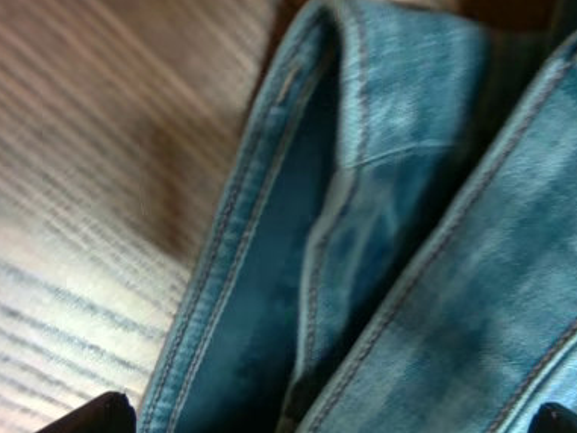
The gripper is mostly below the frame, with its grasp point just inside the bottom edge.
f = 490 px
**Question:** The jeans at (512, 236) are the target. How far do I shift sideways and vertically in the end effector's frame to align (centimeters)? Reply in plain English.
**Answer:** It's 4 centimeters right and 3 centimeters up.

